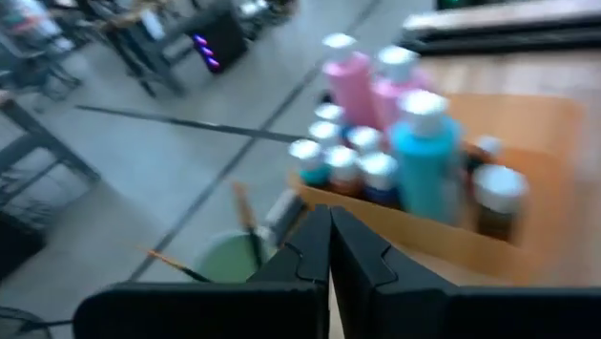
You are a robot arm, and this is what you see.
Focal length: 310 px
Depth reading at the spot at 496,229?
Close to 0.241 m.
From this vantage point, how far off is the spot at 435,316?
0.038 m, roughly.
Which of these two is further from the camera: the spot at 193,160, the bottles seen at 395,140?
The more distant is the spot at 193,160.
